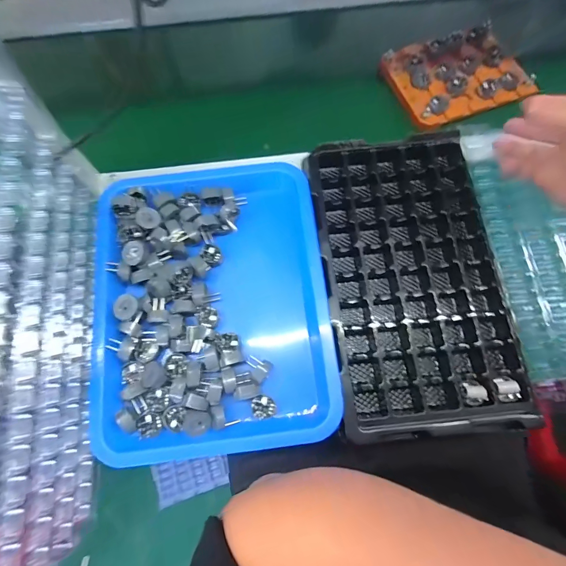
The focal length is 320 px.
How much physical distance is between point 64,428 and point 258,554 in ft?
0.721

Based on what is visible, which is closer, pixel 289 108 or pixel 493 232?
pixel 493 232

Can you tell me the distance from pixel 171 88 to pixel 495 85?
624 millimetres

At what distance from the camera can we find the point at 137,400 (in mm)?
363

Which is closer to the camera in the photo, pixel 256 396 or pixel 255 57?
pixel 256 396

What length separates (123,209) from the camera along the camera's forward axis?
38.9 centimetres

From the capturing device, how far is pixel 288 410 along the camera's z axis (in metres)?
0.363

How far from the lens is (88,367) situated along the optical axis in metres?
0.352

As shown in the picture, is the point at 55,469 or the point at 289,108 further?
the point at 289,108

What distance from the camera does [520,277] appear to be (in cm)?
38.5

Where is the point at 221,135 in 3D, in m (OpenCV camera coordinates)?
(-0.147, -0.354, 0.778)

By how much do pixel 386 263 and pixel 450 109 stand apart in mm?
251

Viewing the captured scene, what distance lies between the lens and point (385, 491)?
19.3 centimetres

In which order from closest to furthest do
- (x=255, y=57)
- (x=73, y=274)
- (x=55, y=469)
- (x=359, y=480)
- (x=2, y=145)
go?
(x=359, y=480) < (x=2, y=145) < (x=55, y=469) < (x=73, y=274) < (x=255, y=57)

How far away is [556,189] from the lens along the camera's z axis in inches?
12.18

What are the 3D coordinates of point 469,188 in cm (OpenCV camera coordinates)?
(23.5, -11.9, 40.9)

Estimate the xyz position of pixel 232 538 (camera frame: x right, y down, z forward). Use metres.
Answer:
(-0.033, 0.165, 0.210)

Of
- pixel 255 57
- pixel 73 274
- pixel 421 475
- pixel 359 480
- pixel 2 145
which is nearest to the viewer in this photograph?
pixel 359 480

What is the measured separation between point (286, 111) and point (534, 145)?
0.592 m

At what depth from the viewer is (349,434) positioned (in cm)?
33.2

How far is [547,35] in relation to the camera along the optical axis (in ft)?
3.566

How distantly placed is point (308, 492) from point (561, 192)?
1.134ft

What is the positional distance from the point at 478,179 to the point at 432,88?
16.4cm
